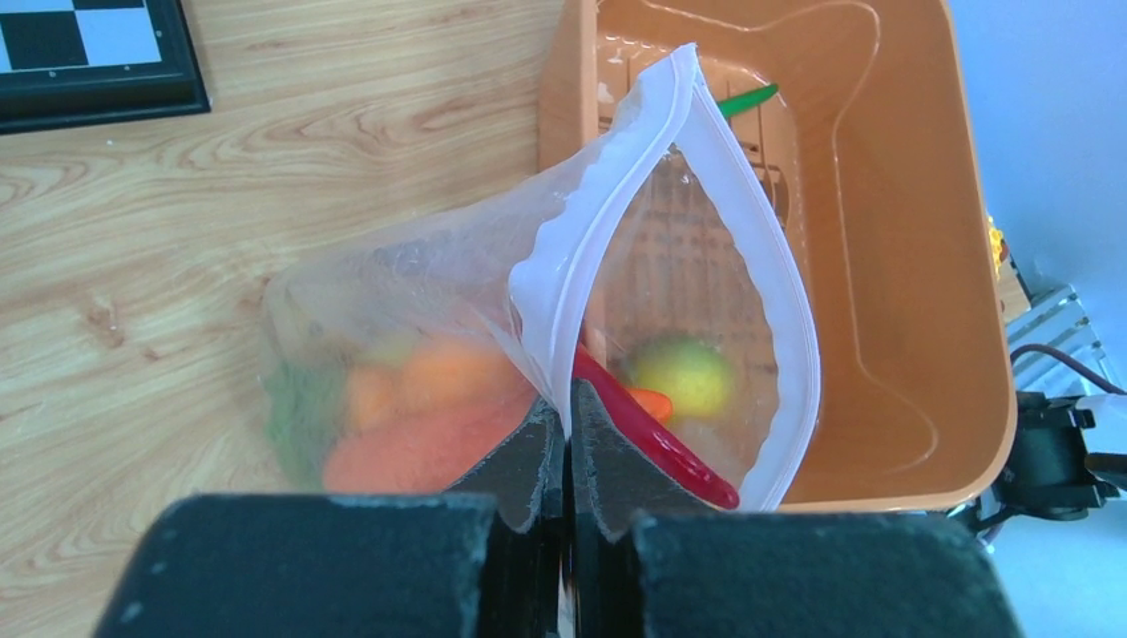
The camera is 0.41 m above the tabletop.
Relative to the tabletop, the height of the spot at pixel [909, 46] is 0.14 m.
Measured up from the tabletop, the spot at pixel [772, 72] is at 0.04 m.
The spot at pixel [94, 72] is 0.04 m above the tabletop.
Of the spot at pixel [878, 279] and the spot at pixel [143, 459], the spot at pixel [878, 279] is higher.
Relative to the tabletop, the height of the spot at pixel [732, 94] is 0.02 m.
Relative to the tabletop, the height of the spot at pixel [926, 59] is 0.15 m.
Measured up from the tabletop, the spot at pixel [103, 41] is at 0.04 m.
